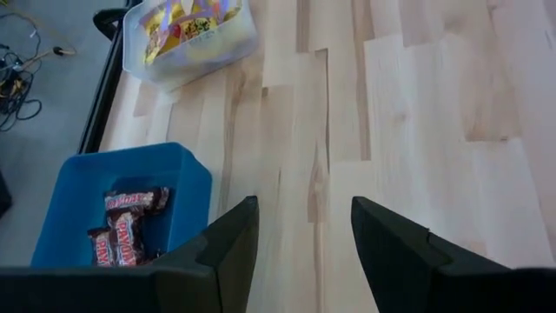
Question: Which direction, left or right, aligns the end effector with the blue tray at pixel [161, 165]? Answer in a sentence.
Answer: I'd say left.

Question: Work out how far the blue tray is from the camera's viewpoint. A rough figure will do. Answer in a sentence.
Answer: I'd say 35cm.

